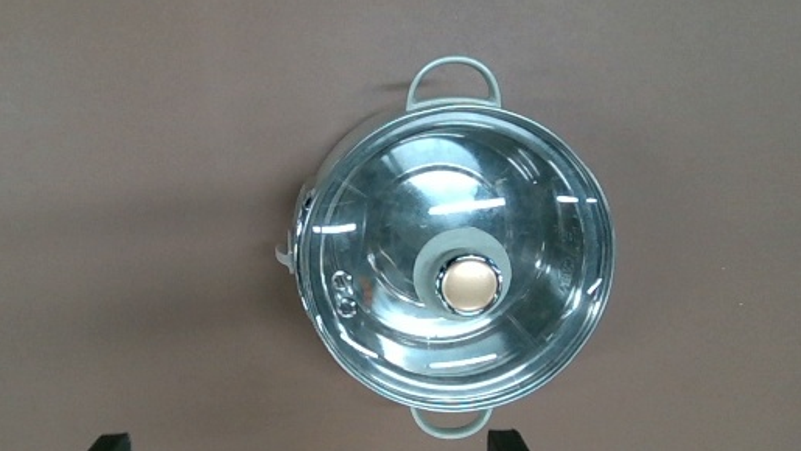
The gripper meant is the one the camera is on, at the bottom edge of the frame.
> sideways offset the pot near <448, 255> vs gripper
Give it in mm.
right by 81mm
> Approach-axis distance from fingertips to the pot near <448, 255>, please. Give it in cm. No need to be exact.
26cm
